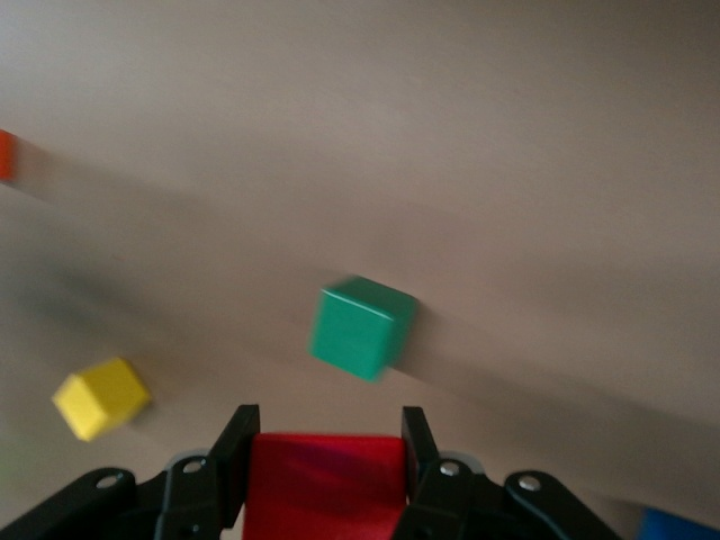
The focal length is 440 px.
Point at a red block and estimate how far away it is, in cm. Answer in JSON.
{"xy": [326, 486], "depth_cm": 13.8}
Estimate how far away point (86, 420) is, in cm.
39.4
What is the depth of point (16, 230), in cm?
47.0
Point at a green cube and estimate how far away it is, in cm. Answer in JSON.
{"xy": [363, 327], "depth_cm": 26.8}
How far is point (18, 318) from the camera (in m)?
0.494
